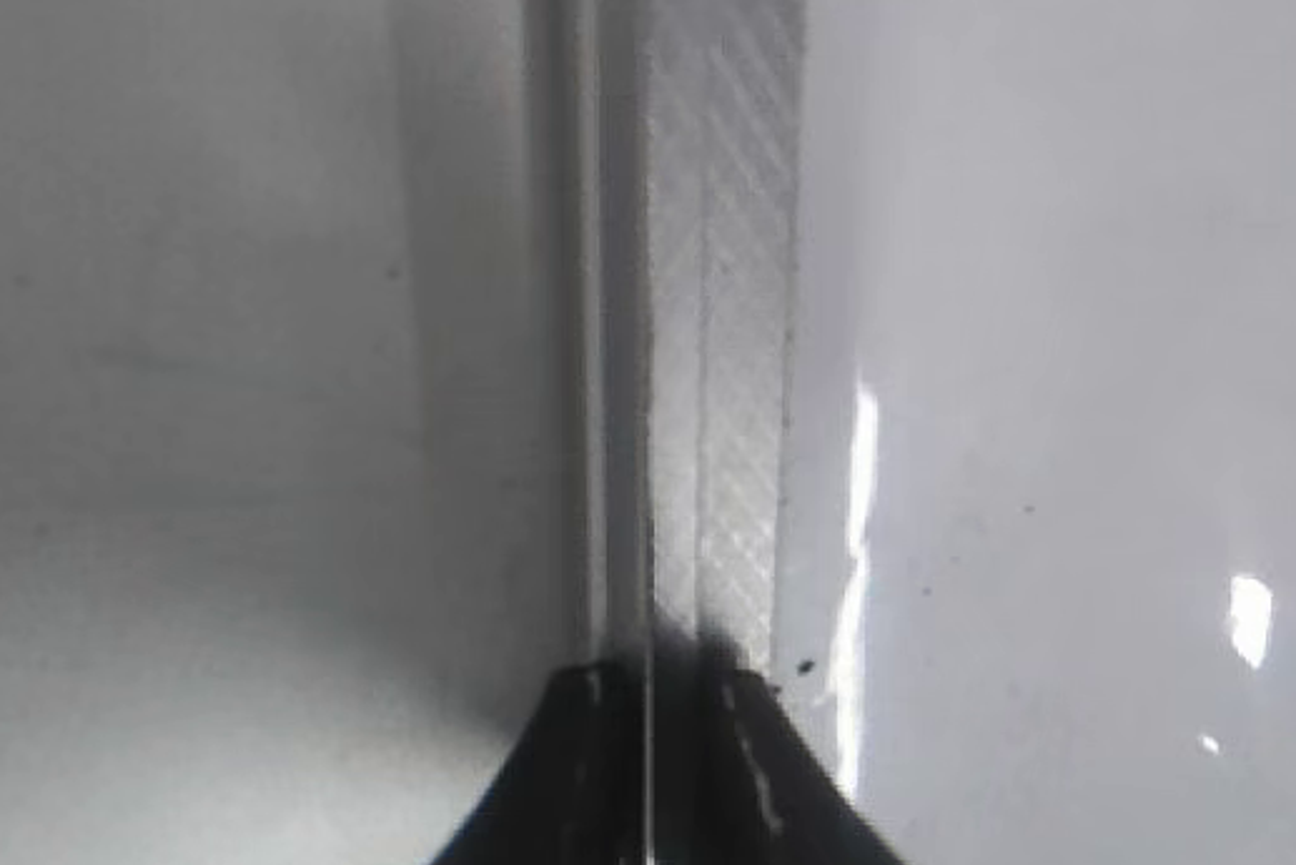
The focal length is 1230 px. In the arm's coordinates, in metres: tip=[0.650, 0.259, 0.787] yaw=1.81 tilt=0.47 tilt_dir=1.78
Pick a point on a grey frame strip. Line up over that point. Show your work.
Grey frame strip: pixel (718, 251)
Spot straight below the gripper: (642, 799)
Gap right in the image ≈ 0.009 m
Gap up in the image ≈ 0.052 m
Image right, in the arm's axes = (cos(yaw), sin(yaw)) = (cos(1.81), sin(1.81)) = (-0.237, 0.972)
Image up, in the arm's axes = (-sin(yaw), cos(yaw)) = (-0.972, -0.237)
Move = gap right · image right + gap up · image up = 0.009 · (-0.237, 0.972) + 0.052 · (-0.972, -0.237) = (-0.053, -0.004) m
Target = tip + move = (0.650, 0.259) + (-0.053, -0.004) = (0.597, 0.255) m
Distance to move = √((-0.053)² + (-0.004)²) = 0.053 m
Already lined up (within 0.02 m)? 0.053 ≥ 0.02, so no
